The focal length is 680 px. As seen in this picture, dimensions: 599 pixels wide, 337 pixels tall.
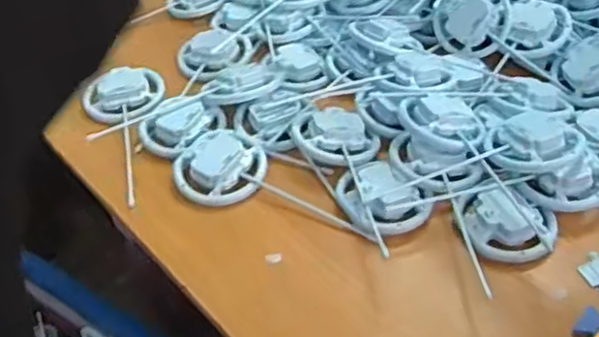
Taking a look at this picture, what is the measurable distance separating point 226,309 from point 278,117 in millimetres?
272

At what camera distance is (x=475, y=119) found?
31.36 inches

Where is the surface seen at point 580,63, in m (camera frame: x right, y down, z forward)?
(0.375, -0.141, 0.879)

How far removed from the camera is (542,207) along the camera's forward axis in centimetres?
73.5

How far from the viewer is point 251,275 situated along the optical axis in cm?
71.1

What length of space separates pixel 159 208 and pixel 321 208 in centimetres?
18.6

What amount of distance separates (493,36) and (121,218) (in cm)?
54.4

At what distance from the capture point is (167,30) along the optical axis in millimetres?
1072

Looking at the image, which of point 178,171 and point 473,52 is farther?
point 473,52

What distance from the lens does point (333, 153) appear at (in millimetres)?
789

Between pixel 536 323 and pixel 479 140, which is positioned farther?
pixel 479 140

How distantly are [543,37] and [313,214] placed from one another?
0.420 m

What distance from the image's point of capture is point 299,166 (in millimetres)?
813

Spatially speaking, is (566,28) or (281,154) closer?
(281,154)

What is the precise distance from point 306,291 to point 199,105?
30.7 centimetres

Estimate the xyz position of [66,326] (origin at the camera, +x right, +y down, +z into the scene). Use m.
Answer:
(-0.416, 0.281, 1.259)

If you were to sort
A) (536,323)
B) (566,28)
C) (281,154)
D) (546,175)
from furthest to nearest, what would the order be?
(566,28), (281,154), (546,175), (536,323)

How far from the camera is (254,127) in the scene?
2.831 ft

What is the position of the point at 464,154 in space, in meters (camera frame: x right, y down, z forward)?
(0.191, -0.017, 0.773)

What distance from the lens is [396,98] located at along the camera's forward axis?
2.725ft

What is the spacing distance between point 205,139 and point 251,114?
75 mm

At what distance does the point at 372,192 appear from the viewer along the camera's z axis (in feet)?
2.419

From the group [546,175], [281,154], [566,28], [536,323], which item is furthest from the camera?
[566,28]
